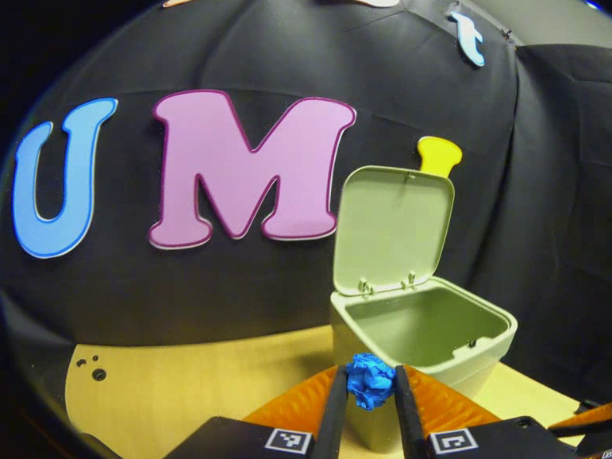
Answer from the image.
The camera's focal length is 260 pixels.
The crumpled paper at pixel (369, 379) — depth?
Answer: 0.115 m.
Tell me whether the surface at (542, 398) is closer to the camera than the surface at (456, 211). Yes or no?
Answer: Yes.
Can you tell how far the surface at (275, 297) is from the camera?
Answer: 0.532 m.
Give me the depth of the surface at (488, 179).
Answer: 0.580 m.
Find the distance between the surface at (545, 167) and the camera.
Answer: 0.473 m.
